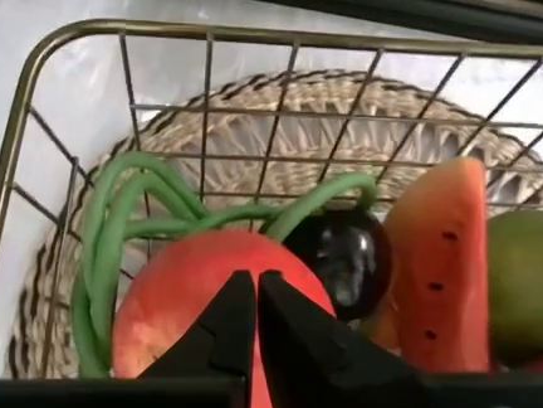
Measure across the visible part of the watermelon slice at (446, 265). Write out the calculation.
Actual size ≈ 3.3 cm
Opposite edges: (393, 267), (487, 264)
Size in pixels = √((487 - 393)² + (267 - 264)²) = 94 px
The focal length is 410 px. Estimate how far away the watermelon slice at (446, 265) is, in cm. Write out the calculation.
Distance from the camera = focal length · actual size / size in pixels = 410 · 3.3 / 94 = 14.4 cm
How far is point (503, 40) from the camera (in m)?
0.283
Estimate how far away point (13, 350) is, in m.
0.199
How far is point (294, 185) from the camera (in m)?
0.240
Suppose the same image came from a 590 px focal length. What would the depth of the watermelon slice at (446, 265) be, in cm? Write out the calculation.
Distance from the camera = focal length · actual size / size in pixels = 590 · 3.3 / 94 = 20.7 cm
